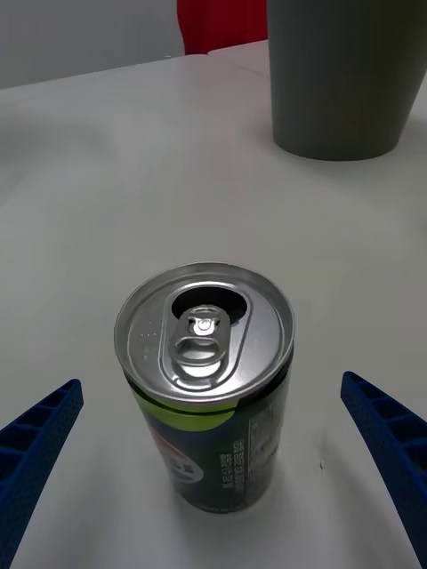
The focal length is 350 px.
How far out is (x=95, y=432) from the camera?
0.588ft

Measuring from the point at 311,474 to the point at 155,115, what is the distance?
1.793 feet

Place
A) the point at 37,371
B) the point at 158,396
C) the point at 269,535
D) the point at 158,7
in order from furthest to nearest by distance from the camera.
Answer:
the point at 158,7
the point at 37,371
the point at 269,535
the point at 158,396

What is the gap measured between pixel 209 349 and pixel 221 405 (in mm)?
15

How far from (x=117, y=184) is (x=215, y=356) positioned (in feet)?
1.096

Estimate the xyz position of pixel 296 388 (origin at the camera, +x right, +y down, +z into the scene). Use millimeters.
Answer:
(48, 56, 191)

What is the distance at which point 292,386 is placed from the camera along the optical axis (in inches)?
7.59

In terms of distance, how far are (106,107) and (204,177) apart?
13.03 inches

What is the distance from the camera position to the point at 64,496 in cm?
15.8

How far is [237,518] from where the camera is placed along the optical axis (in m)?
0.148

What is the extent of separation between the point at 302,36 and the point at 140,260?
266mm

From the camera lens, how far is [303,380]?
0.195 meters

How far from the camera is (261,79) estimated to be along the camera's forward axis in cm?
64.7

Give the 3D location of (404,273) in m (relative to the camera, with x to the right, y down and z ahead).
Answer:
(0.144, -0.010, 0.257)

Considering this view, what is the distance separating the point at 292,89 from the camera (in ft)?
1.213

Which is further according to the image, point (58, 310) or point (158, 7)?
point (158, 7)

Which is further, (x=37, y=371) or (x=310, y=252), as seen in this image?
(x=310, y=252)

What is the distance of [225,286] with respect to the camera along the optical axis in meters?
0.110

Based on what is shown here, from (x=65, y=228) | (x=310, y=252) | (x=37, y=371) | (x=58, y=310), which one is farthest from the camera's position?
(x=65, y=228)

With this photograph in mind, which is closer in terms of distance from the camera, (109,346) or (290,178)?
(109,346)

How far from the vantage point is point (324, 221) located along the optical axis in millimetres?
312

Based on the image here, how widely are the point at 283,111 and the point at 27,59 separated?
102.4 cm

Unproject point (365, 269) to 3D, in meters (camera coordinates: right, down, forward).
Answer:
(0.117, -0.013, 0.262)
